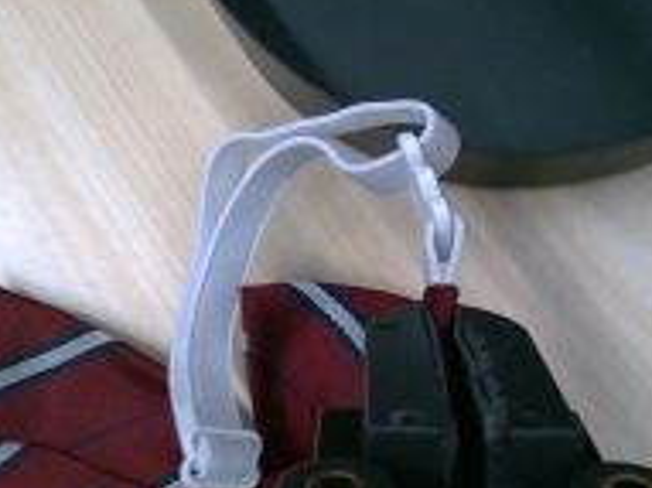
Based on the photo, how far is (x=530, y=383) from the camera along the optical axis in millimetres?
83

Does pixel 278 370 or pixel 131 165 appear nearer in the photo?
pixel 278 370

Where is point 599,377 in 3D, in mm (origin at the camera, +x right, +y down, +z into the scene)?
(60, 29, 157)

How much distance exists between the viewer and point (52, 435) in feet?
0.535

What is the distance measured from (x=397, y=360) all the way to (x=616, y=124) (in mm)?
101

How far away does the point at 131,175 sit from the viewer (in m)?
0.176

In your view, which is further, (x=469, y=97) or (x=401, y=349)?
(x=469, y=97)

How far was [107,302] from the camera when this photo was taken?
6.74 inches

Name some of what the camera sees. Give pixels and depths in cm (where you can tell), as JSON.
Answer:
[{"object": "black oval tray", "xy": [530, 90], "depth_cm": 16.8}, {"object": "dark red striped bow tie", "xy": [49, 452]}, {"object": "white elastic strap", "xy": [227, 281]}]

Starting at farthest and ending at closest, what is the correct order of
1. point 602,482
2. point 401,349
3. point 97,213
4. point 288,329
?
point 97,213 → point 288,329 → point 401,349 → point 602,482

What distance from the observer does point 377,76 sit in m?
0.172

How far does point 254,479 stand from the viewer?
14.9cm

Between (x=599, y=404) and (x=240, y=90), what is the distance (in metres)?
0.107

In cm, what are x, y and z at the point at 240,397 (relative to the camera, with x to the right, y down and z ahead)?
(-1.9, 3.4, 16.2)

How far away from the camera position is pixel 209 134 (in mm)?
175

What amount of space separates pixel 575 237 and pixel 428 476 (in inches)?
4.01

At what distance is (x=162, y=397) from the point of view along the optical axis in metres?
0.160

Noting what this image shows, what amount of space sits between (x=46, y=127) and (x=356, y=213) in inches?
2.99
